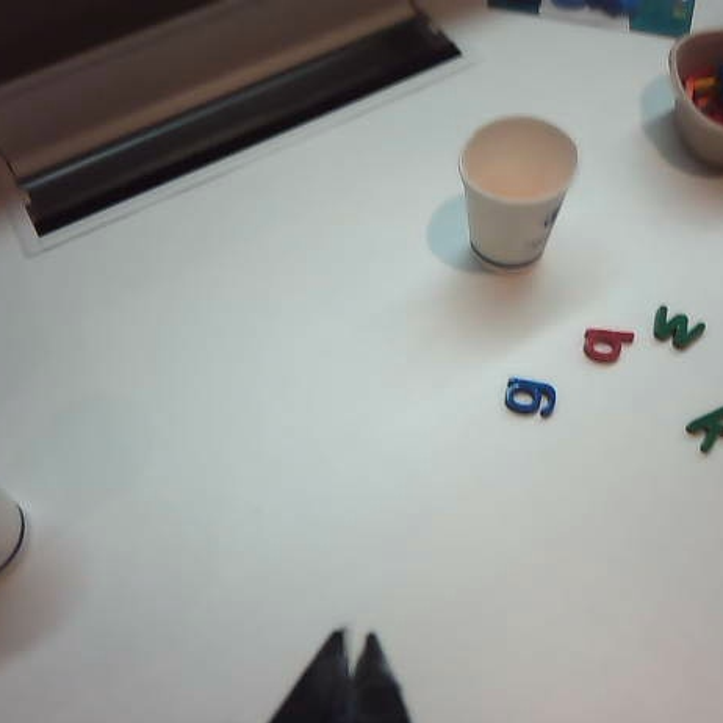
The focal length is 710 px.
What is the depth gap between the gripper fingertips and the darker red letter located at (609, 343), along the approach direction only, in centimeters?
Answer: Approximately 36.3 cm.
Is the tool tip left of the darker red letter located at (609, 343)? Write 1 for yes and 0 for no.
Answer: 1
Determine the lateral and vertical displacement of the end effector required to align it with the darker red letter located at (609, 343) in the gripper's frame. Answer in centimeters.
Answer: Right: 13.2 cm, down: 13.1 cm.
